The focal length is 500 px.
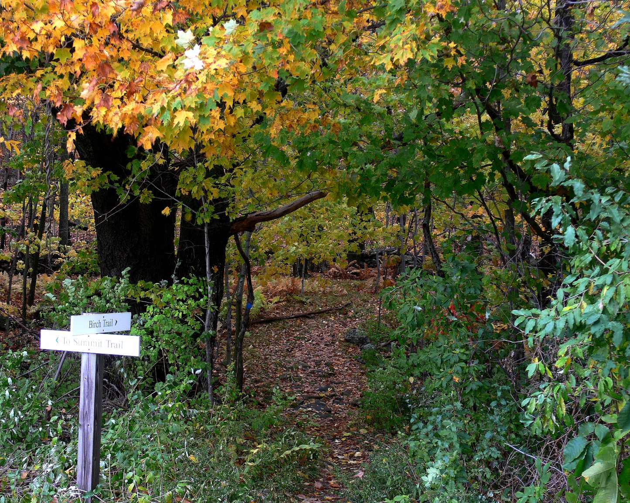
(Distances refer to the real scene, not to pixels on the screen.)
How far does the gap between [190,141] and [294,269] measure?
17.5m

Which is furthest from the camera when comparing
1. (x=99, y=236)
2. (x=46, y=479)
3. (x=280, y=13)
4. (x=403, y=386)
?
(x=403, y=386)

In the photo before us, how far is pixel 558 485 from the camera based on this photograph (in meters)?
3.51

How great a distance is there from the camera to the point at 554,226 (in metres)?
2.92

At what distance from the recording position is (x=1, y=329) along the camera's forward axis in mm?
9461

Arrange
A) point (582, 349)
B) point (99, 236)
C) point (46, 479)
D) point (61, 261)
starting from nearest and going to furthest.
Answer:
point (582, 349) < point (46, 479) < point (99, 236) < point (61, 261)

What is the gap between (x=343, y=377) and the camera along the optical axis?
10.5 meters

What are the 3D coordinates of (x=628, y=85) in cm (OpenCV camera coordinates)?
(219, -116, 352)

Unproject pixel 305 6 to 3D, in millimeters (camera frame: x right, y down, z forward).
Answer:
(-73, -1899, 3914)

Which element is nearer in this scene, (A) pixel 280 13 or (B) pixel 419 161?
(A) pixel 280 13

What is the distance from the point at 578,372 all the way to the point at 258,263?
25.9 feet

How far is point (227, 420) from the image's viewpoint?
222 inches

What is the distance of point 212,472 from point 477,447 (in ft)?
7.29

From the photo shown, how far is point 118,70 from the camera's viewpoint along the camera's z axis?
4.23 m

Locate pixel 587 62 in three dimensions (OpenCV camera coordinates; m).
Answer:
(2.78, -1.93, 5.15)

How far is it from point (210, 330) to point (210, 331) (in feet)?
0.42

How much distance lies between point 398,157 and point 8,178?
15.9 metres

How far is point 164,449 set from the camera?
4023 millimetres

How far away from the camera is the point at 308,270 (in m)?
21.9

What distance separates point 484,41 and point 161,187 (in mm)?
4437

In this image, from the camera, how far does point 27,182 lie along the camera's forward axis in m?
6.55

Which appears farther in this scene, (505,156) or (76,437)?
(505,156)

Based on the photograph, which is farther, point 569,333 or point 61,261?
point 61,261
